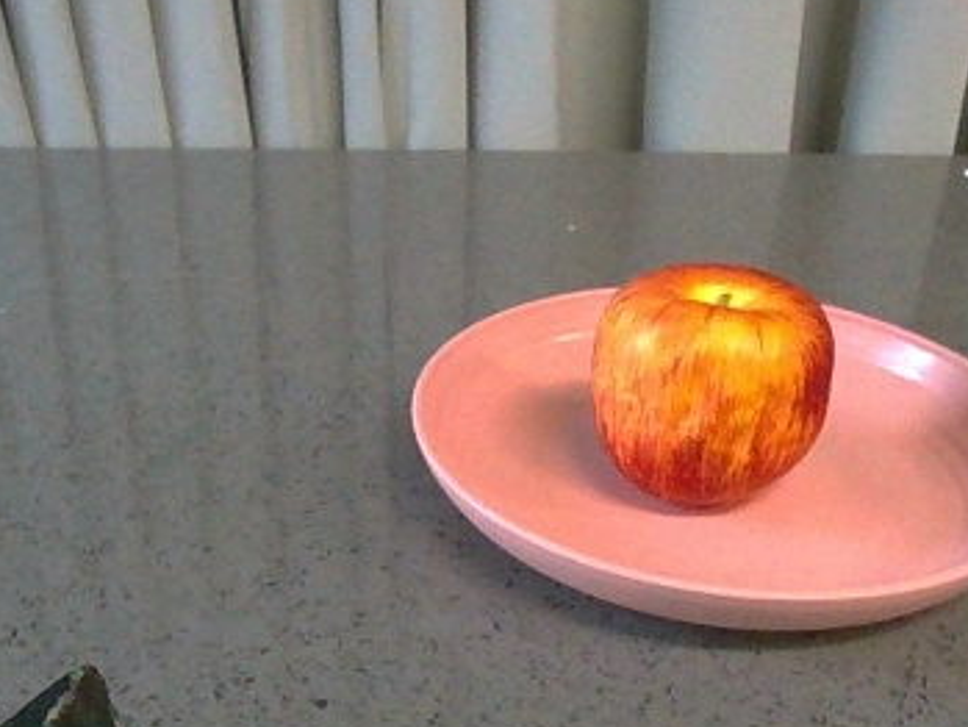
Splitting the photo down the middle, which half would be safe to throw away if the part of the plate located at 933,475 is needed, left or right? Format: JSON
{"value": "left"}

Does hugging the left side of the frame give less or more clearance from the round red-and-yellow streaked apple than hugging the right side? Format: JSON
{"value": "more"}

